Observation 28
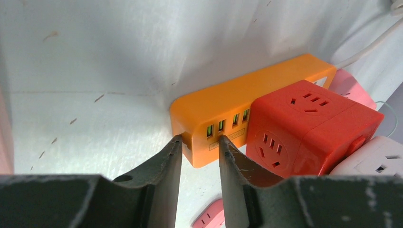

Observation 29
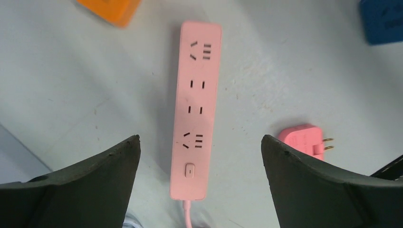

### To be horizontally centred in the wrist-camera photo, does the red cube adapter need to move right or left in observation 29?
left

